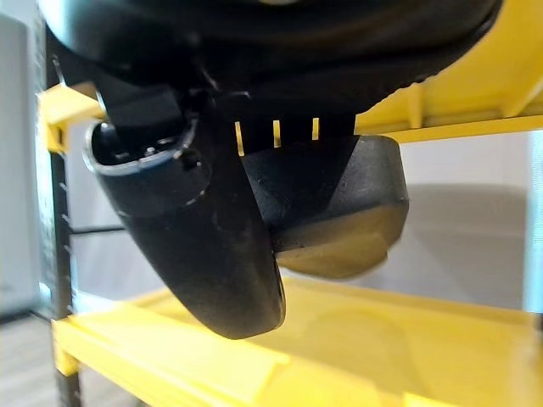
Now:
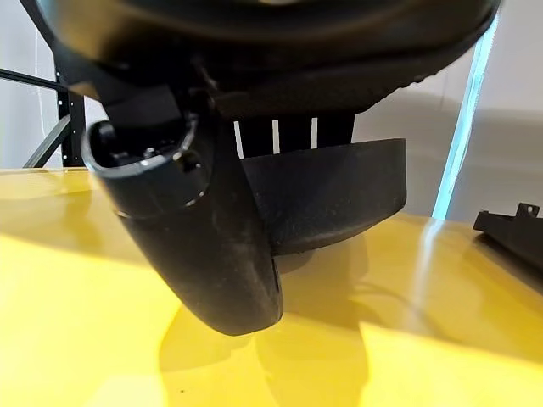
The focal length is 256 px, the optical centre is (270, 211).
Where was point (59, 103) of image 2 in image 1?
hidden
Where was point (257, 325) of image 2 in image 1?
on the gripper
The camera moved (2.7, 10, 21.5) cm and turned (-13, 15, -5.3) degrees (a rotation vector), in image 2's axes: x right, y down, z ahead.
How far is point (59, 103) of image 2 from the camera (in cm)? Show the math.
Match in image 1: hidden, so can't triangulate
Depth ≈ 56.6 cm
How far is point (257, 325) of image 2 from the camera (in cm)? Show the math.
Match in image 1: it moves with the camera, so can't triangulate
Depth ≈ 8.6 cm
